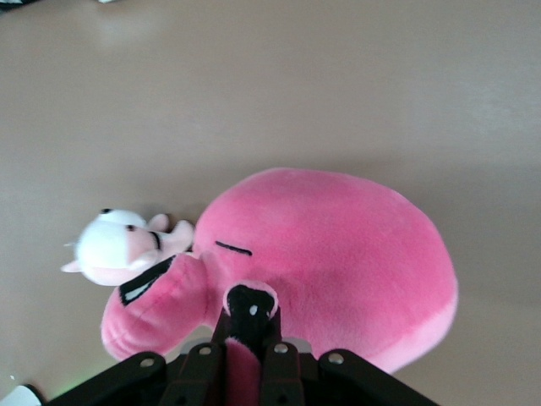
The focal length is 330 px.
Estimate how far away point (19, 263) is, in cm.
83.4
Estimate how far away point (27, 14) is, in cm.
65.0
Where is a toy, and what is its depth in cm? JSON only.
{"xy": [119, 247], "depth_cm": 44.4}
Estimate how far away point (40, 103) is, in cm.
68.4
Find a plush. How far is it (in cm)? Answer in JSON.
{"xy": [353, 260], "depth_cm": 18.7}
